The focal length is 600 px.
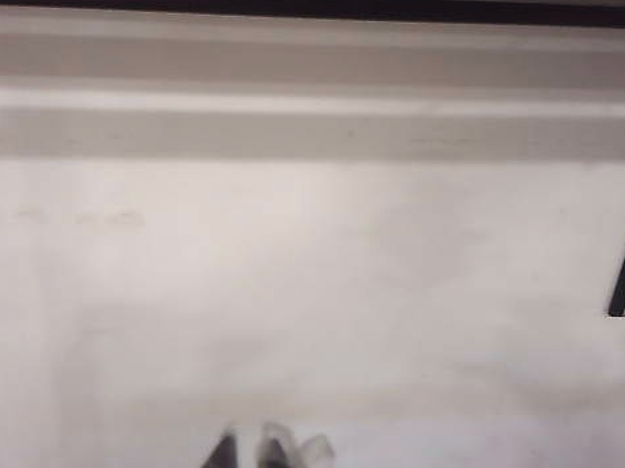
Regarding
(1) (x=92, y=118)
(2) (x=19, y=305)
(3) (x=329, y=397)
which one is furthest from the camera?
(3) (x=329, y=397)

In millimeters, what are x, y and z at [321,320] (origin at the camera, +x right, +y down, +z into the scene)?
(13, 118, 826)

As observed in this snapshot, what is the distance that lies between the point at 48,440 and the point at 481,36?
2.584 feet

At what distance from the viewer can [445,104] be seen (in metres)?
0.699

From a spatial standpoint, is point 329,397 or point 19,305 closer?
point 19,305

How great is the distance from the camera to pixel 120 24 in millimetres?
610

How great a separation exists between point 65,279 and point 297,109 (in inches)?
14.00

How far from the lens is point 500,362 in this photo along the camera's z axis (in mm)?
905

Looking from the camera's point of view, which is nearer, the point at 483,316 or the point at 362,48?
the point at 362,48

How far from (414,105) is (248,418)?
20.08 inches

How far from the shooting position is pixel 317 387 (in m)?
0.881

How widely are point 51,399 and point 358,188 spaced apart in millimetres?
510

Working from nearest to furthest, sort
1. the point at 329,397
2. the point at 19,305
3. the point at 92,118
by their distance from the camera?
the point at 92,118, the point at 19,305, the point at 329,397

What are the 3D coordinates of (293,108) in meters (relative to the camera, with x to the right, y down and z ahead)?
(-0.021, -0.143, 0.676)

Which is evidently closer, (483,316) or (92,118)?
(92,118)

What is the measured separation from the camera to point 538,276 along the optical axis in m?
0.837

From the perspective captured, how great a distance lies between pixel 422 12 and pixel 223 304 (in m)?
0.516

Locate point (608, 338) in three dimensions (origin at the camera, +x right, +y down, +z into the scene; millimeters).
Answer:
(438, 155, 908)

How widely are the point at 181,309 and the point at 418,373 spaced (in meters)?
0.360

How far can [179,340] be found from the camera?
2.657ft

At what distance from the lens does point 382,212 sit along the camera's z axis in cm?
75.7

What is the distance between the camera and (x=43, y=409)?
0.837 meters

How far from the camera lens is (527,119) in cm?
72.3
